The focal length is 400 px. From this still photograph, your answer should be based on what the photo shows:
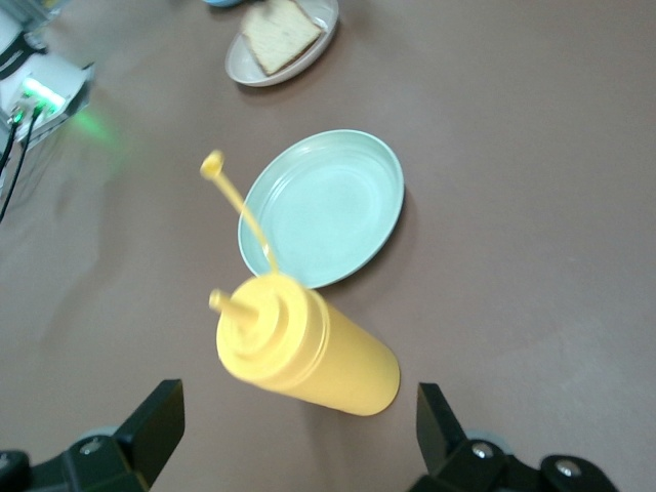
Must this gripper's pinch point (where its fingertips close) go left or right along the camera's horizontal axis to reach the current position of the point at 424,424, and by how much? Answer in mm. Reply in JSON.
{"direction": "right", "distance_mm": 43}

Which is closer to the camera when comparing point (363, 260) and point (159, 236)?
point (363, 260)

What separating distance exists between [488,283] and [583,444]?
0.131 metres

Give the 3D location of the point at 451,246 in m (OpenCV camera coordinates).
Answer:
(0.112, -0.001, 0.368)

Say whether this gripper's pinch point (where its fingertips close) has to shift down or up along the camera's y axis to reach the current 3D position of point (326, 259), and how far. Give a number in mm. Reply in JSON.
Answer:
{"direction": "up", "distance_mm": 47}

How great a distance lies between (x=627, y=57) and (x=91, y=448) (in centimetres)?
49.9

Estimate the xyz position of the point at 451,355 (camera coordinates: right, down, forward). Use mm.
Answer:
(99, 88, 325)

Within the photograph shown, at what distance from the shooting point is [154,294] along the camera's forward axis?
1.697 ft

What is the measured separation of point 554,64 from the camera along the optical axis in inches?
16.08

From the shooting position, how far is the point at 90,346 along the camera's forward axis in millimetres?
526

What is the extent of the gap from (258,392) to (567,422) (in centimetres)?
26.2

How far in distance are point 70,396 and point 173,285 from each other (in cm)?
19.1

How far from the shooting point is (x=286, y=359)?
0.685 ft

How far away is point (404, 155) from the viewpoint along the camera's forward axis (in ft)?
1.446

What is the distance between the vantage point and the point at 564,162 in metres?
0.357

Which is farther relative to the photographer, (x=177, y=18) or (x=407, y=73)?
(x=177, y=18)

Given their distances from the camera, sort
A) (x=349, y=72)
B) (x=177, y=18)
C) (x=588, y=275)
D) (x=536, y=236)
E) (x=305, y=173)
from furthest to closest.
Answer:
(x=177, y=18), (x=349, y=72), (x=305, y=173), (x=536, y=236), (x=588, y=275)

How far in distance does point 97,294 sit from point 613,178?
0.635 metres

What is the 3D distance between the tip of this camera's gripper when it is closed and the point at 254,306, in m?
0.071

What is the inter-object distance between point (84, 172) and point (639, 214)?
2.814ft

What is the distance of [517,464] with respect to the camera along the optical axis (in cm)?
10.5

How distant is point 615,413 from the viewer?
0.863ft

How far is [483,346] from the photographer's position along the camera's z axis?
318 millimetres

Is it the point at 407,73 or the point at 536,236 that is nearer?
the point at 536,236

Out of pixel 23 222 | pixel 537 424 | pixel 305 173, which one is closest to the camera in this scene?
pixel 537 424

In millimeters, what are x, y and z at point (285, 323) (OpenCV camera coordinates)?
(-24, 41, 213)

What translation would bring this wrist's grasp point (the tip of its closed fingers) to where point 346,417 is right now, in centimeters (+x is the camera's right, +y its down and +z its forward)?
(2.5, 8.6, 17.5)
